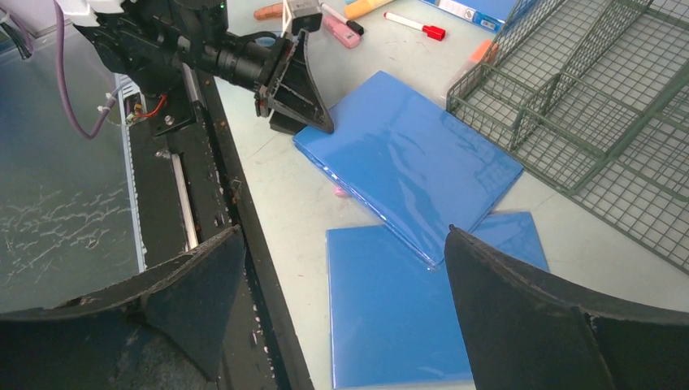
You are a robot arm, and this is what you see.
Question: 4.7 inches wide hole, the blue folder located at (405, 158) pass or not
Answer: no

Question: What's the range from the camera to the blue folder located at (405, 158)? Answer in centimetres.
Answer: about 41 centimetres

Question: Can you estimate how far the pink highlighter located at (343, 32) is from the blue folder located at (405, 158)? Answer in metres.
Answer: about 0.25 metres

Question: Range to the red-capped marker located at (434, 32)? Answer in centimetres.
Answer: about 51 centimetres

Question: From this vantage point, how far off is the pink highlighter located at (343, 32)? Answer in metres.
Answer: about 0.54 metres

